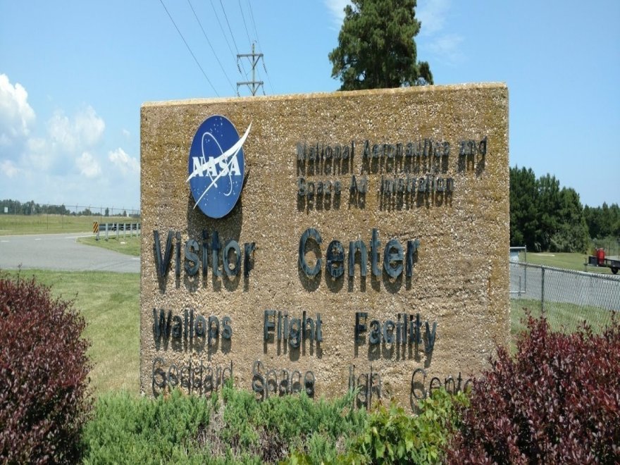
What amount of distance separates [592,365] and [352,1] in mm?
31135

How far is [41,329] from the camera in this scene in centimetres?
463

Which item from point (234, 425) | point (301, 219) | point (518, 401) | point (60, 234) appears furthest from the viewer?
point (60, 234)

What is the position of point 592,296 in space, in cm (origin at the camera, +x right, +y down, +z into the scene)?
(508, 115, 1037)

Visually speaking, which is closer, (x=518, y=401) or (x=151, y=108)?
(x=518, y=401)

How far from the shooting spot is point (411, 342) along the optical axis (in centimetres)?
557

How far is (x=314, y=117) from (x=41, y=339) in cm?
322

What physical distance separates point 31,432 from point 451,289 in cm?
370

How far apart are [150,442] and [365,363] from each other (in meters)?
2.11

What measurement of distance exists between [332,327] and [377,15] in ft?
88.7

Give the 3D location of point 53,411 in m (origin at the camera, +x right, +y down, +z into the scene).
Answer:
(-1.84, 1.29, 4.14)

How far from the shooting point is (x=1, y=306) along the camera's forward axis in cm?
504

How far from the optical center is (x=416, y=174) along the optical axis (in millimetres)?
5582

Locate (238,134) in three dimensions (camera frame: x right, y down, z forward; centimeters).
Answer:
(-75, -102, 600)

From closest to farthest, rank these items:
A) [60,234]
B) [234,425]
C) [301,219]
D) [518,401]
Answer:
[518,401] < [234,425] < [301,219] < [60,234]

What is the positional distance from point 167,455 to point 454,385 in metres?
2.70

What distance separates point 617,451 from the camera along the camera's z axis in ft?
8.85

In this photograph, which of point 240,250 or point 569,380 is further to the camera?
point 240,250

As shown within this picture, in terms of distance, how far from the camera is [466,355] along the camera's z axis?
550 cm

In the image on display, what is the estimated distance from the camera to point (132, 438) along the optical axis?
473 centimetres

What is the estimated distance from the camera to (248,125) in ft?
19.7

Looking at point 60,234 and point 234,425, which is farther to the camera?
point 60,234

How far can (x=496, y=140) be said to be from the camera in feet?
17.9
